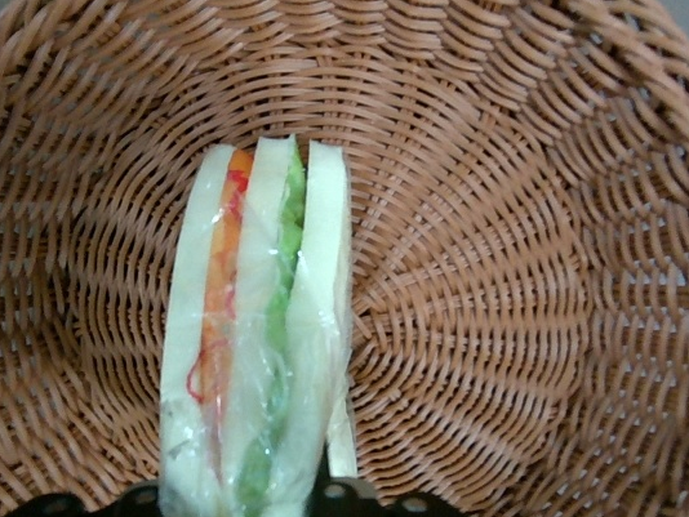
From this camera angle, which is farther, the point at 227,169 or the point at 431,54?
the point at 431,54

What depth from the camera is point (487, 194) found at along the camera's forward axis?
0.195 metres

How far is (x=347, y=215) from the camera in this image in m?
0.147

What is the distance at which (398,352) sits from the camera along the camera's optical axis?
0.679ft

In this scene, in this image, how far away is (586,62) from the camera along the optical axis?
0.157m

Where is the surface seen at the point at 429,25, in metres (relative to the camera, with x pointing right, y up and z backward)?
(0.029, 0.080, -0.171)

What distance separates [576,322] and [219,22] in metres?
0.177

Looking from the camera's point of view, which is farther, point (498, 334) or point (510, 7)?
point (498, 334)

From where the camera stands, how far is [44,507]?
0.321 ft

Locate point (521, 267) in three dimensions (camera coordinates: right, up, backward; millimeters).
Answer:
(69, -4, -198)

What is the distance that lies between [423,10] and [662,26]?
69mm

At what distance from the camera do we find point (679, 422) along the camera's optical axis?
176mm

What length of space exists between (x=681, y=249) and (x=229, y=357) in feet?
0.495

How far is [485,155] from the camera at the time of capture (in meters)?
0.192

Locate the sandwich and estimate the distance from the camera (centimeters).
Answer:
(254, 331), 11.8 centimeters

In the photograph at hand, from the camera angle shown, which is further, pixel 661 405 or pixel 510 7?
pixel 661 405

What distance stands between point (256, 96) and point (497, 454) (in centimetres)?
17.8

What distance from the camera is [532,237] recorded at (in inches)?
7.73
